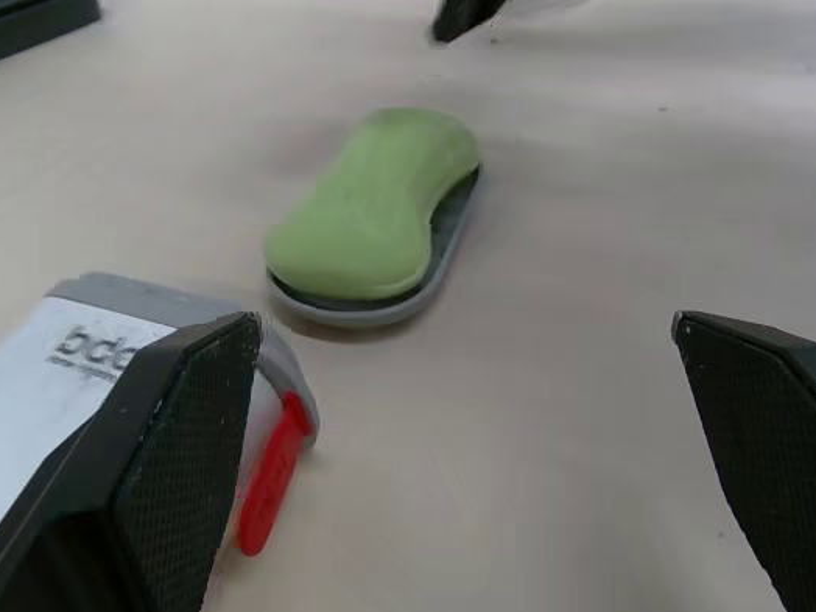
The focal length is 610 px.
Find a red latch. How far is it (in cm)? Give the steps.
Pixel: (276, 469)
Opposite edges: (243, 550), (301, 402)
Apparent size = √((301 − 243)² + (550 − 402)²) = 159 px
True size ≈ 3.4 cm
Distance = focal length × true size / apparent size = 610 × 3.4 / 159 = 13.0 cm
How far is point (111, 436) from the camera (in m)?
0.063
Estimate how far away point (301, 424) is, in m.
0.145
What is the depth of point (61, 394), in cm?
13.1
